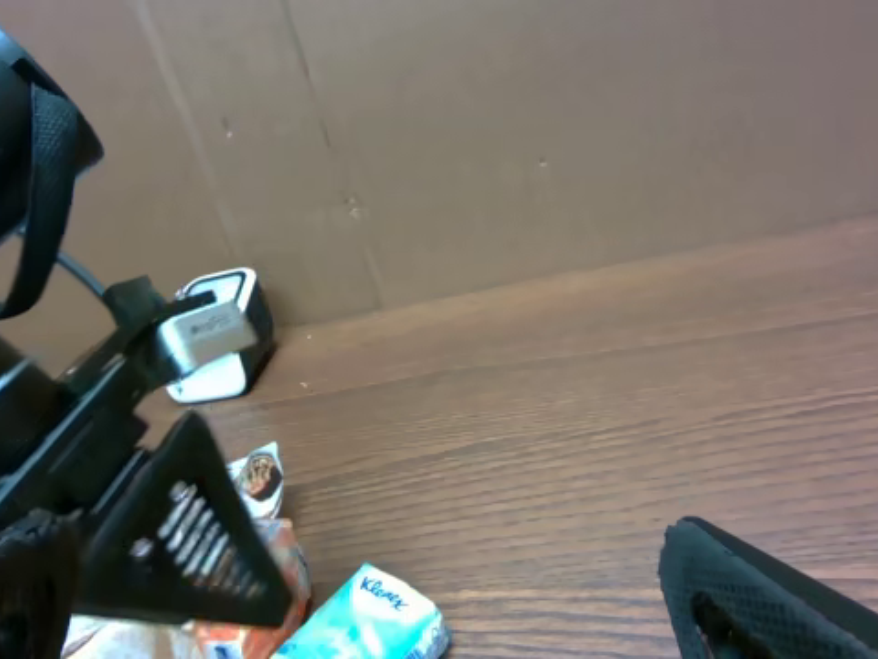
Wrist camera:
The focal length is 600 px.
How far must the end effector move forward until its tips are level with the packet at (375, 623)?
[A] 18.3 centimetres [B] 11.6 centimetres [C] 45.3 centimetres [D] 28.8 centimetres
[B]
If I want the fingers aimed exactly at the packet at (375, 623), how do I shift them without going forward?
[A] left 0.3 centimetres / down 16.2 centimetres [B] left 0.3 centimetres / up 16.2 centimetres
[A]
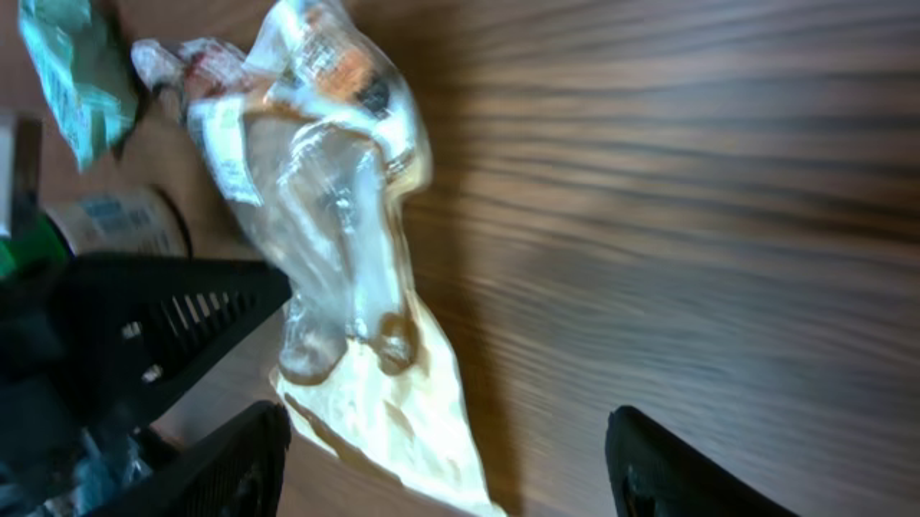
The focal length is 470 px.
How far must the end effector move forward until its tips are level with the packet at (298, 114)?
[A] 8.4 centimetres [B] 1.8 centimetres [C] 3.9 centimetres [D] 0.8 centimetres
[A]
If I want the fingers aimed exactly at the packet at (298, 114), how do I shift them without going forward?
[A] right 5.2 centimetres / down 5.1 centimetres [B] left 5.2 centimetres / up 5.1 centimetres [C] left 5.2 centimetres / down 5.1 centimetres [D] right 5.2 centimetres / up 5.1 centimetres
[B]
